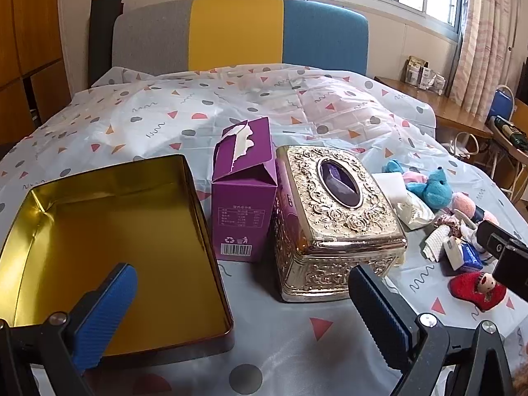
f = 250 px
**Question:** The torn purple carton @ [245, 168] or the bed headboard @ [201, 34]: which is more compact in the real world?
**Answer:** The torn purple carton.

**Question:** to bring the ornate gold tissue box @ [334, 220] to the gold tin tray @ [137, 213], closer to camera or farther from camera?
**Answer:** Farther.

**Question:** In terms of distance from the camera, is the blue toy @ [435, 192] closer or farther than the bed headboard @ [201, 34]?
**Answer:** Closer.

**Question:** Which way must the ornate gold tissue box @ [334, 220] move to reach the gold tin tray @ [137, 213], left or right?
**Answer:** Left.

